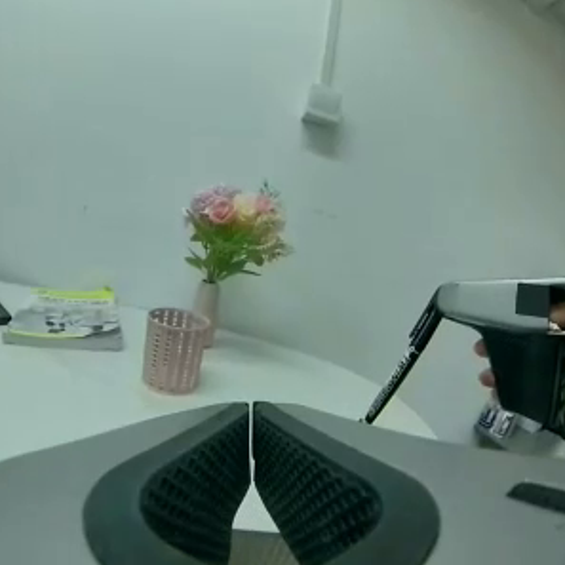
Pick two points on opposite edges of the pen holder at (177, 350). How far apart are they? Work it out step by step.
True size: about 7.8 cm
Edges: (146, 348), (202, 354)
Size in the image = sqrt((202 - 146)^2 + (354 - 348)^2) = 56 px
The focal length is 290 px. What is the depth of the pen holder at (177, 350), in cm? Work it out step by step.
Distance from the camera = focal length * true size / size in the image = 290 * 7.8 / 56 = 40.4 cm
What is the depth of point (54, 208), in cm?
63.1
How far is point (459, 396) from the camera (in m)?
0.885
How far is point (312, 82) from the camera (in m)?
0.672
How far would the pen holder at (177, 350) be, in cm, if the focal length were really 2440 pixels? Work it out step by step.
Distance from the camera = focal length * true size / size in the image = 2440 * 7.8 / 56 = 339.9 cm
